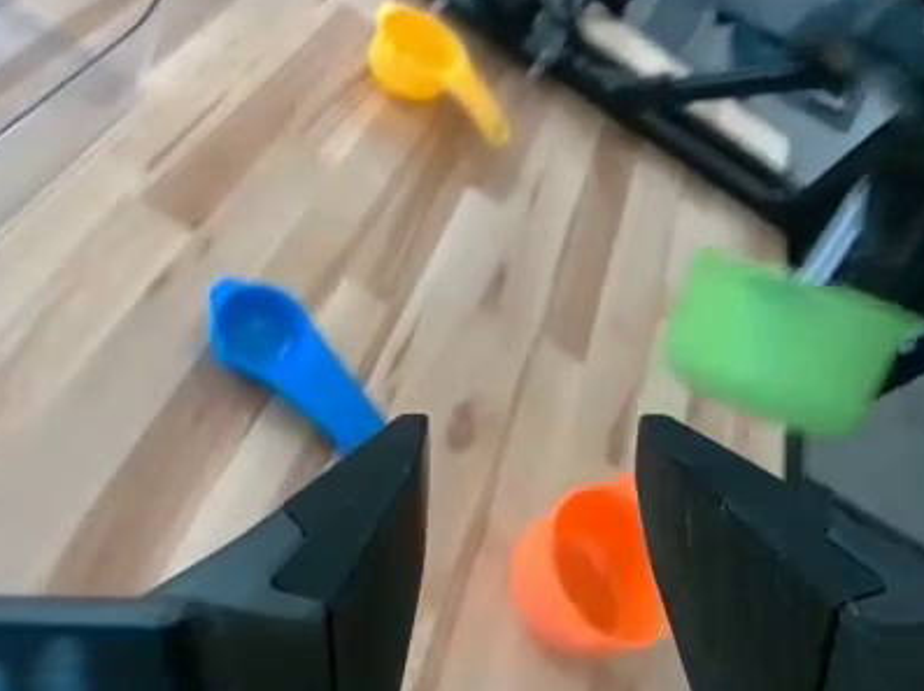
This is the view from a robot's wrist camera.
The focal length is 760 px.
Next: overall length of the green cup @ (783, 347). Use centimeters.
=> 7.2
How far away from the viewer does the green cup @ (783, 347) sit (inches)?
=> 10.0
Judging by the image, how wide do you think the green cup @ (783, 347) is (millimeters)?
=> 46
